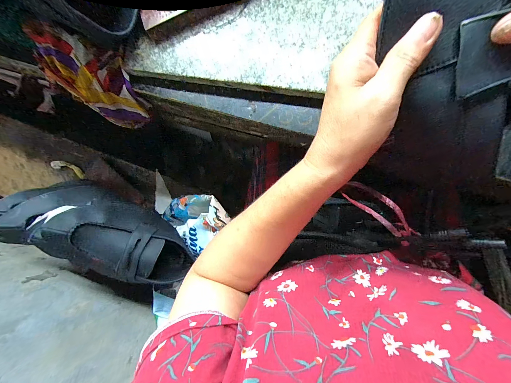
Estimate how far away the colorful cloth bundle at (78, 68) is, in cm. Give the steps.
Endpoints: (22, 28), (149, 114)
True size ≈ 25.9 cm
Size in the image = √((149 − 22)² + (114 − 28)²) = 153 px
Focal length ≈ 220 px
Distance from the camera = focal length × true size / size in the image = 220 × 25.9 / 153 = 37.2 cm
